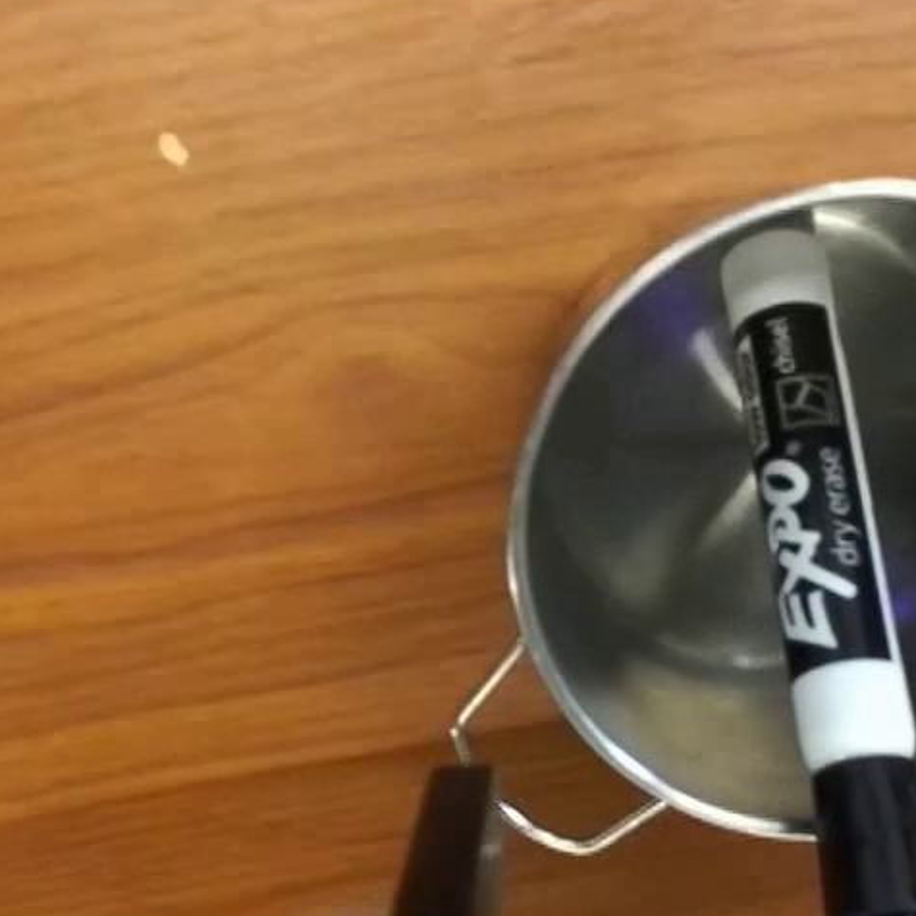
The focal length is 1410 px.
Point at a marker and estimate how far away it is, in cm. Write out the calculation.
Location: (884, 882)
Endpoints: (778, 608), (886, 587)
Apparent size = √((886 − 778)² + (608 − 587)²) = 110 px
True size ≈ 1.6 cm
Depth = focal length × true size ÷ apparent size = 1410 × 1.6 ÷ 110 = 20.5 cm
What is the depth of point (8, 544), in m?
0.264
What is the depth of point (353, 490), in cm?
26.4
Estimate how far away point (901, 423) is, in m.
0.260
